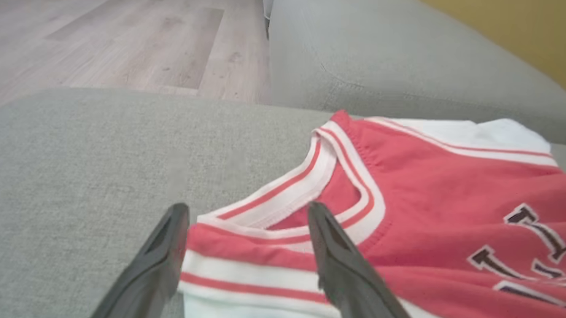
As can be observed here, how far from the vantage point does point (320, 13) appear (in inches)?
30.91

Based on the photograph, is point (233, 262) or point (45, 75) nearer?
point (233, 262)

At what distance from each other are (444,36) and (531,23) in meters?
0.317

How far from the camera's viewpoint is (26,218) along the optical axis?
0.490 feet

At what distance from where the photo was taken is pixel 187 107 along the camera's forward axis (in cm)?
26.1

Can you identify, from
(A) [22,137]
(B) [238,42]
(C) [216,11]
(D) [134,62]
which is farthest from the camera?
(C) [216,11]

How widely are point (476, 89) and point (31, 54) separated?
143.9cm

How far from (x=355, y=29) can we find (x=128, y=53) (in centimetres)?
100.0

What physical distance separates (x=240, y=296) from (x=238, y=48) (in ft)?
4.986

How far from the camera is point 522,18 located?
2.876 ft

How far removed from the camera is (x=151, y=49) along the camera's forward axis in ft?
4.286

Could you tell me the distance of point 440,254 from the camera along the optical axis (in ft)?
0.514

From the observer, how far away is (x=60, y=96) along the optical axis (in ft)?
0.780

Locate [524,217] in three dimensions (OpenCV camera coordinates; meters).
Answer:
(0.148, 0.036, 0.195)

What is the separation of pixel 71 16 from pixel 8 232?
1.788 meters

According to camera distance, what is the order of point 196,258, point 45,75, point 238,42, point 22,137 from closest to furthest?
point 196,258 < point 22,137 < point 45,75 < point 238,42

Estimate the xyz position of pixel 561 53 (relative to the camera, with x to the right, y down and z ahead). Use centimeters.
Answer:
(63.2, -24.0, 75.4)

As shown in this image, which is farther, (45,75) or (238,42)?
(238,42)

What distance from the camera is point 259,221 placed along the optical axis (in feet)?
0.508

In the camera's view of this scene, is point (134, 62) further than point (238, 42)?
No

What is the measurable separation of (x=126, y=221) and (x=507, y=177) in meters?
0.257

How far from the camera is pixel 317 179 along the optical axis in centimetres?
19.9

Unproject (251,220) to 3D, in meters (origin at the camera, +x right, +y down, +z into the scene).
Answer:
(-0.016, 0.032, 0.154)
